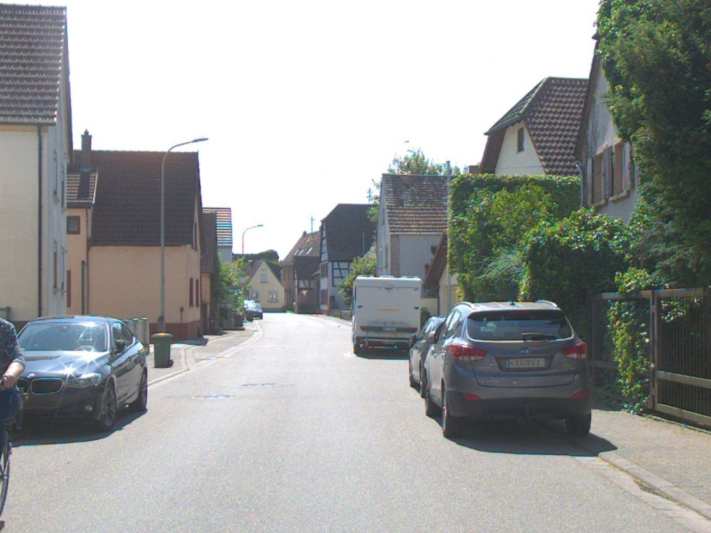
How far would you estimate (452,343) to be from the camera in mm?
12665

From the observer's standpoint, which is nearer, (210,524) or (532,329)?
(210,524)

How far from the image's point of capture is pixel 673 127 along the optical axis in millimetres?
10523

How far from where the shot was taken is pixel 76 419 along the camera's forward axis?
13216mm

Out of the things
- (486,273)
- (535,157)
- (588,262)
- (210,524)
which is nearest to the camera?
(210,524)

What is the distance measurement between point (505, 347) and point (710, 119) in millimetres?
3448

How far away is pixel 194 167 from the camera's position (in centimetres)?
5201

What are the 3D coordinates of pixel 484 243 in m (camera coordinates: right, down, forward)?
(3.22, -0.55, 25.87)

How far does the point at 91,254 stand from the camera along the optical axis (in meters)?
48.4

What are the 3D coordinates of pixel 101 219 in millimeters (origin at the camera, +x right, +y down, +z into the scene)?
(-12230, -2148, 49187)

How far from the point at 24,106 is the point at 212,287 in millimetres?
31956

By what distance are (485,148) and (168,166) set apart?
57.7ft

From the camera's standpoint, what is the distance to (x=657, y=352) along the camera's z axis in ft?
49.7

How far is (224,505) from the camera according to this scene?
828cm

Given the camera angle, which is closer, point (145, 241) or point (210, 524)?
point (210, 524)

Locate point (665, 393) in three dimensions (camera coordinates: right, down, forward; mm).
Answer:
(4521, 1771, 15185)

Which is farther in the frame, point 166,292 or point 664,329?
point 166,292

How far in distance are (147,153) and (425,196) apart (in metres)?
22.5

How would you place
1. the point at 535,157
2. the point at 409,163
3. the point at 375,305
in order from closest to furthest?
1. the point at 375,305
2. the point at 535,157
3. the point at 409,163

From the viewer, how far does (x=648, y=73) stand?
10843 mm

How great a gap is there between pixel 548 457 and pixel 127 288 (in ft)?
130

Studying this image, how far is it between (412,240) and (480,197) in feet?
129

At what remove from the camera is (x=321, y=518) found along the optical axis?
7.69 metres
